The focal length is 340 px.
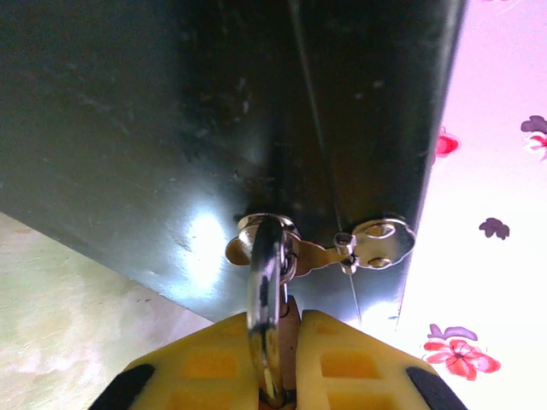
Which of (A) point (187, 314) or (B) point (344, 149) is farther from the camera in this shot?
(A) point (187, 314)

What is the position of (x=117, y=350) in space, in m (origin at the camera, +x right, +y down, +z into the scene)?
(-0.075, 0.070, 0.160)

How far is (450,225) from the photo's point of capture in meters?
0.554

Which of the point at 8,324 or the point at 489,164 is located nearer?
the point at 8,324

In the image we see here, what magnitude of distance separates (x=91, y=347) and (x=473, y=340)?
59.1 centimetres

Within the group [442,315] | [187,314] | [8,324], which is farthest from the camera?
[442,315]

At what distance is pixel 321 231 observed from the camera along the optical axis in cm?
6.6

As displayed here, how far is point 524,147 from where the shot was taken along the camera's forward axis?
1.695 ft

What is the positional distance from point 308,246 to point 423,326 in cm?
59.3

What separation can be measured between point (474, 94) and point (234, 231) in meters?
0.604

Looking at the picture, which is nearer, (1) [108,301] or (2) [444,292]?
(1) [108,301]

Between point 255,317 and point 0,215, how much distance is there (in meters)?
0.100

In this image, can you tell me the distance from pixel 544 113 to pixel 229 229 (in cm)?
62.5

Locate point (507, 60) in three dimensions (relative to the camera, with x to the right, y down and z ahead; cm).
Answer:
(36.7, -22.7, 52.2)

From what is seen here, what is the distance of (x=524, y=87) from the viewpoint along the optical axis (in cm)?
51.5

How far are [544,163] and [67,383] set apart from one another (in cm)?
63.7

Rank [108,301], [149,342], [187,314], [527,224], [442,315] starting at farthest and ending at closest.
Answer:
[442,315], [527,224], [187,314], [149,342], [108,301]

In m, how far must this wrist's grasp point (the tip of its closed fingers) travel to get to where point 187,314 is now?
0.136

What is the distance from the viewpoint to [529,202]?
0.515 m

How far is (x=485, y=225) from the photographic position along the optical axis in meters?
0.536

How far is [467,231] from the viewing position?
21.46 inches

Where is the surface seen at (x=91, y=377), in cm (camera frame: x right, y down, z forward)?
(-8.0, 7.7, 14.7)

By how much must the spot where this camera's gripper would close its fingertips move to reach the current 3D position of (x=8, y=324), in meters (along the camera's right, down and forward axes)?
(-0.091, 0.011, 0.017)

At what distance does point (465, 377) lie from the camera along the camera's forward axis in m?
0.549

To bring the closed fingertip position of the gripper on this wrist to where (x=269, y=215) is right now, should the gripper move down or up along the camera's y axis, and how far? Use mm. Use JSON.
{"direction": "up", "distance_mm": 28}

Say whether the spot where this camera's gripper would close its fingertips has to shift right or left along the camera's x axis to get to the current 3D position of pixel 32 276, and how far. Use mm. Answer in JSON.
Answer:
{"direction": "left", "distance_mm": 86}

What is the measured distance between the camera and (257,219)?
65 millimetres
